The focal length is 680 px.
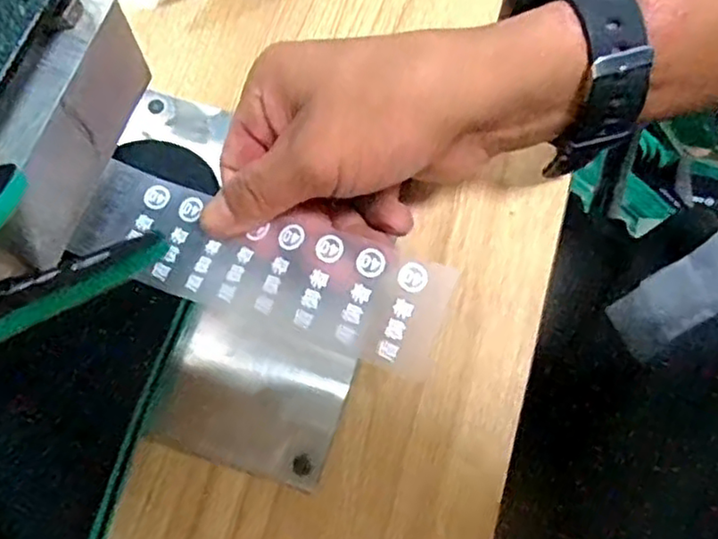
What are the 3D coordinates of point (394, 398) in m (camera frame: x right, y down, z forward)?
(0.014, 0.051, 0.269)

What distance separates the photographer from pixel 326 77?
0.228 m

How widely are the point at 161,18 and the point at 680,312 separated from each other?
361mm

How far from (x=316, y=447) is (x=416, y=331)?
0.202 feet

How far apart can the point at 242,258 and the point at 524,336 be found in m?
0.118

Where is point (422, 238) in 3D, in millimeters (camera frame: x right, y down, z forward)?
(27, -13, 287)

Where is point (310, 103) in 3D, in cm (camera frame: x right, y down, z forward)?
(-1.6, -5.6, 23.1)

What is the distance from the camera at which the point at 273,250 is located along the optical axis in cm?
25.3

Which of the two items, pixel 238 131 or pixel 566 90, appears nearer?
pixel 566 90

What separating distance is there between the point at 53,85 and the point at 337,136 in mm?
87

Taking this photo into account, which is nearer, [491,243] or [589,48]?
[589,48]

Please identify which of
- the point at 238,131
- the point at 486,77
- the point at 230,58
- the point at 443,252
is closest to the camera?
the point at 486,77

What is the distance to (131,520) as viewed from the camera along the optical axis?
0.253 metres

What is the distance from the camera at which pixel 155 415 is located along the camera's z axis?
258 millimetres

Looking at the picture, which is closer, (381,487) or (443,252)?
(381,487)

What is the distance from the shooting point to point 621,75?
0.723ft

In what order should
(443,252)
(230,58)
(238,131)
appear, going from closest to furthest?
(238,131)
(443,252)
(230,58)

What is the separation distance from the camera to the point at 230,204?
0.251 metres

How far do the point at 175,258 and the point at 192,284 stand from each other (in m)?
0.015

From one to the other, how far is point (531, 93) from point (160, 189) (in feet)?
0.493

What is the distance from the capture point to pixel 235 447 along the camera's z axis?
0.259 m

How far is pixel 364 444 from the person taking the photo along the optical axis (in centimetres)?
26.2

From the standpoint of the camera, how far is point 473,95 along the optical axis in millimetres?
216
